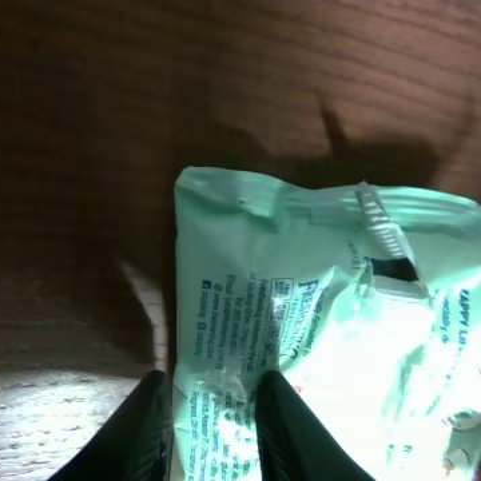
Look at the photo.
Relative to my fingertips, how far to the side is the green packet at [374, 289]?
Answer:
Right by 33 millimetres.
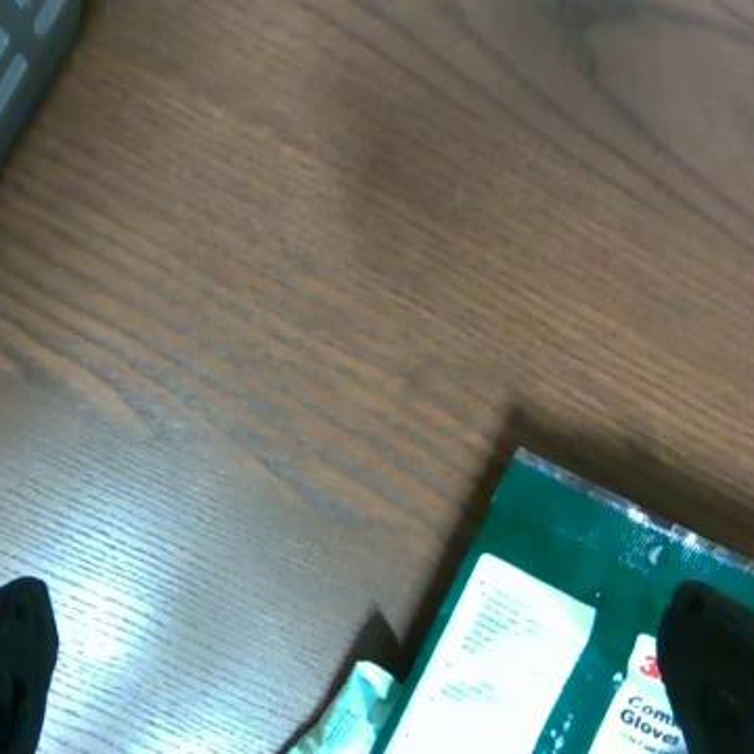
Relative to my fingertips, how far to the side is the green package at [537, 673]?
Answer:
Right by 76 millimetres.
